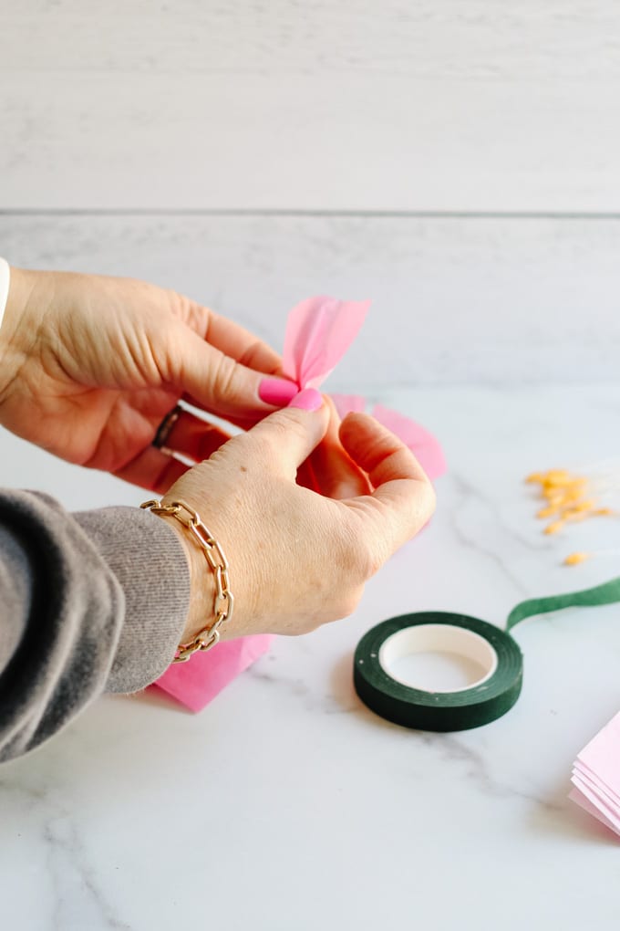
Question: Which has the lower depth value, the gold chain bracelet at [215, 566] or the green floral tape roll at [439, 640]?
Answer: The gold chain bracelet.

Question: What length does the white plastic tape core at [438, 657] have? A rough figure will do.
Answer: 6 centimeters.

Question: Measure longest side of the green floral tape roll at [439, 640]. A rough figure will do.
Answer: 8 centimeters.

